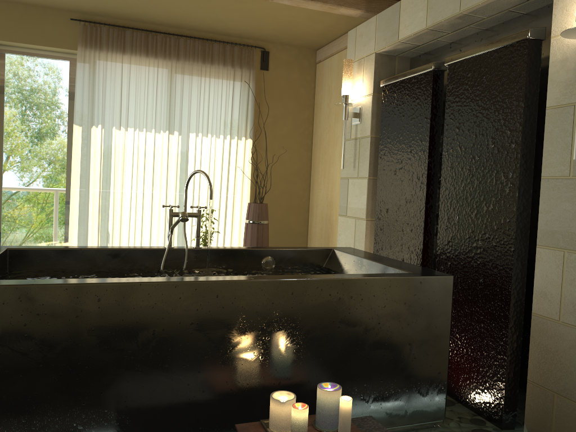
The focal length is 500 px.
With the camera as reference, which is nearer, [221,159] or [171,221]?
[171,221]

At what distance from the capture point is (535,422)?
2232 millimetres

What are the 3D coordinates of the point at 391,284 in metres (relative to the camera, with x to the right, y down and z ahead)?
(0.47, 0.35, 2.27)

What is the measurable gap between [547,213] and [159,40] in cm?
396

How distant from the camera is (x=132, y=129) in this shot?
484 cm

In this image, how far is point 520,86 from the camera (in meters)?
2.39

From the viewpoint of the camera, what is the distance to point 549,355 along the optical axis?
2172 mm

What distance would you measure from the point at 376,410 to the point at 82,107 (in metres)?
3.82

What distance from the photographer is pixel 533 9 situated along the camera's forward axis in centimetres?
269

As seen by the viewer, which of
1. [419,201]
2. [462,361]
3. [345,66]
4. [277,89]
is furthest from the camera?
[277,89]

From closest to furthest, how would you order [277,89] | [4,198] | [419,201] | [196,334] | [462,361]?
1. [196,334]
2. [462,361]
3. [419,201]
4. [4,198]
5. [277,89]

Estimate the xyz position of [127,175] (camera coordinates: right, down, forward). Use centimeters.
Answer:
(-156, -32, 485)

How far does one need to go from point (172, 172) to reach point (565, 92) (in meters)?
3.70

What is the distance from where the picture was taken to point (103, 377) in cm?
185

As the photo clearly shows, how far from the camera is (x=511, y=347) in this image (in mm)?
2424

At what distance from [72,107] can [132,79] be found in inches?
25.2

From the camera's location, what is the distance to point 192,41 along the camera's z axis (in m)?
4.97

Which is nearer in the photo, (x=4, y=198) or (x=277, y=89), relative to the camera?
(x=4, y=198)

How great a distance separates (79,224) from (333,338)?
3.37m

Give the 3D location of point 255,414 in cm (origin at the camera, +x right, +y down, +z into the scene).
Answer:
(-14, 85, 207)

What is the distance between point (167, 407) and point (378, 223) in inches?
82.5

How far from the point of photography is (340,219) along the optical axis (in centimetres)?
412

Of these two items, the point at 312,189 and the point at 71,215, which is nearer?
the point at 71,215
